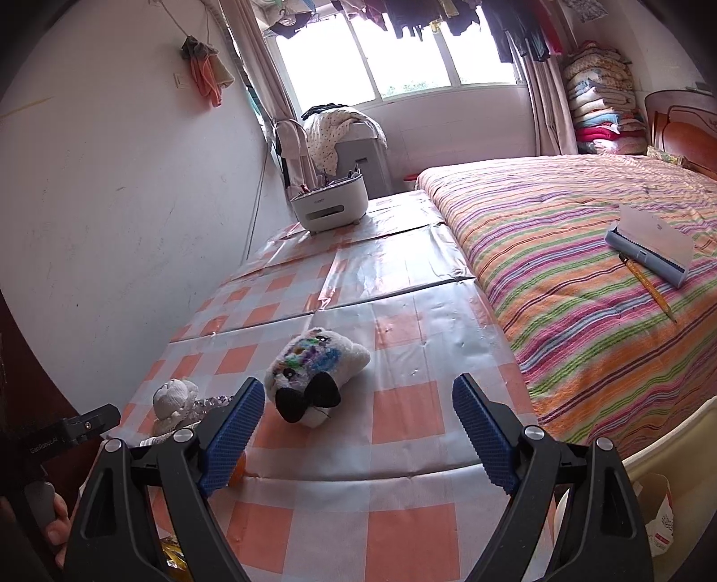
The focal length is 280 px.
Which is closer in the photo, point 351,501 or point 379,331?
point 351,501

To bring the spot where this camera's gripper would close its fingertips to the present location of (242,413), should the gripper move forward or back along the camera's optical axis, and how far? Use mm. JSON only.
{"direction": "back", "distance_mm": 37}

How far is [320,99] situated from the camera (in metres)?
2.058

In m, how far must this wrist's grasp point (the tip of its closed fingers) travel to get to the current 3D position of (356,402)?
0.116

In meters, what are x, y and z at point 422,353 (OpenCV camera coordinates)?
(0.062, 0.048, 0.261)

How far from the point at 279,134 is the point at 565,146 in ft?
7.873

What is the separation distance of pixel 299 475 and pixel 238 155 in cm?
135.4

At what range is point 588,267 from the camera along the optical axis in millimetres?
264

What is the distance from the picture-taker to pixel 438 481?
15.1 cm

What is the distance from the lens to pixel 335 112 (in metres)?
1.681

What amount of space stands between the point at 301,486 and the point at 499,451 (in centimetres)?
16.6

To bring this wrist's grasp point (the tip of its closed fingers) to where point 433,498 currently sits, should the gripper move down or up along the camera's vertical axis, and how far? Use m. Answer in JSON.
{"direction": "down", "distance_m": 0.089}

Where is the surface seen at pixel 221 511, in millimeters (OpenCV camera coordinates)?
(-115, 173, 160)

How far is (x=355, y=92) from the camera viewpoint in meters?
2.000

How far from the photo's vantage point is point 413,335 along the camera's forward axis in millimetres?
287

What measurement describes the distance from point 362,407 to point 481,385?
0.103m

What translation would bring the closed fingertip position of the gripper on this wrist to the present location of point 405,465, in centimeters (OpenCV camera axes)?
(3.2, 7.7, 4.0)

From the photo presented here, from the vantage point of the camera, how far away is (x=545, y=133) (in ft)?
5.778

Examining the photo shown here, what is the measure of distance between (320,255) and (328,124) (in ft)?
5.342

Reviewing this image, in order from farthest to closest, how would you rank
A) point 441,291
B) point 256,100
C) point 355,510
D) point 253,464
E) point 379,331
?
1. point 256,100
2. point 441,291
3. point 379,331
4. point 253,464
5. point 355,510

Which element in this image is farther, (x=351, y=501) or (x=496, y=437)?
(x=351, y=501)

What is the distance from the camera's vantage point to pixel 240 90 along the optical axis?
1.109 m

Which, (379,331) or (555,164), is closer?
(379,331)

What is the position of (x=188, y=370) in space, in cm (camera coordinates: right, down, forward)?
(-26.4, 10.3, 36.3)

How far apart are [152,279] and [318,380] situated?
27.45 inches

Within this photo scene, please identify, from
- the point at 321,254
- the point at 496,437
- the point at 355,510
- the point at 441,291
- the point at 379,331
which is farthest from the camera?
the point at 321,254

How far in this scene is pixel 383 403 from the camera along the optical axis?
0.225m
